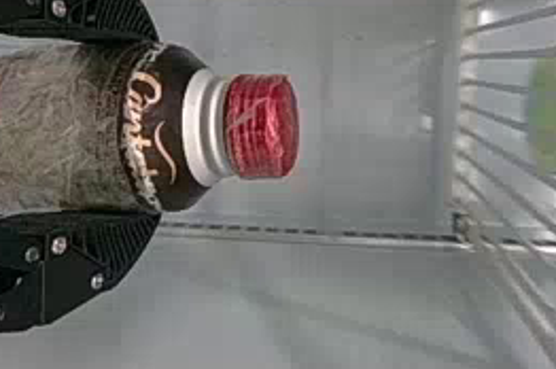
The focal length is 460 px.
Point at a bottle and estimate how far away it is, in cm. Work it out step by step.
Position in the image: (81, 126)
Opposite edges: (115, 45), (115, 208)
Apparent span = 208 - 45 = 163 px
Real span ≈ 5.9 cm
Depth = focal length · real span / apparent span = 460 · 5.9 / 163 = 16.7 cm
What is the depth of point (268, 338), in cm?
21.1
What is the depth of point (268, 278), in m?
0.270
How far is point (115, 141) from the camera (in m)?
0.156
